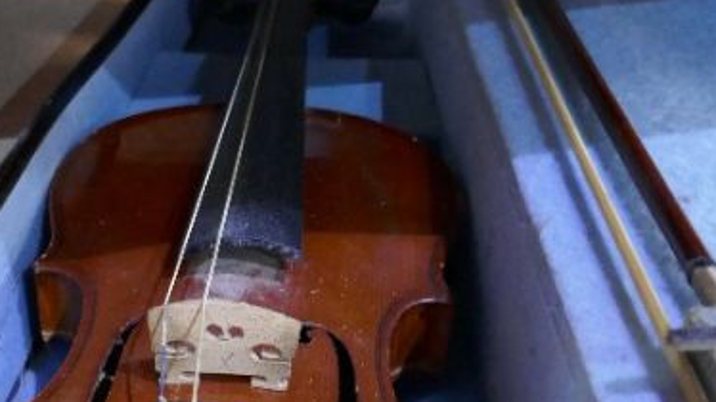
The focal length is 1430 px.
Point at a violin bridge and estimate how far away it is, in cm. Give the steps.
Position in the image: (223, 341)
Edge pixels: (148, 334), (295, 349)
Span in the image = sqrt((295 - 148)**2 + (349 - 334)**2) = 148 px
Real span ~ 4.6 cm
Distance = focal length * real span / span in the image = 1430 * 4.6 / 148 = 44.4 cm
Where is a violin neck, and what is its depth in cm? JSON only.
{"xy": [263, 134], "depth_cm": 54.8}
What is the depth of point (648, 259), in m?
0.408
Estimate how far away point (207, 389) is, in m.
0.438
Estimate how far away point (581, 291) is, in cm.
40.7
